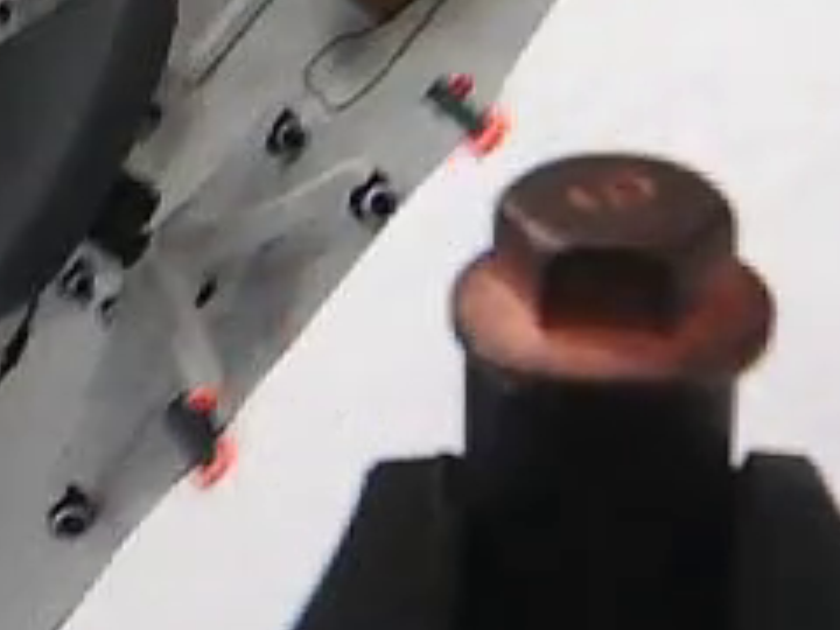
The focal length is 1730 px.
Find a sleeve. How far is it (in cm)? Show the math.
Position in the image: (596, 589)
Edges: (455, 555), (728, 564)
Size in pixels = sqrt((728 - 455)^2 + (564 - 555)^2) = 273 px
Physical size ≈ 1.6 cm
Depth = focal length * physical size / size in pixels = 1730 * 1.6 / 273 = 10.1 cm
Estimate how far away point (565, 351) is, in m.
0.100
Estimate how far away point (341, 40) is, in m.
2.783
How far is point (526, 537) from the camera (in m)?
0.103
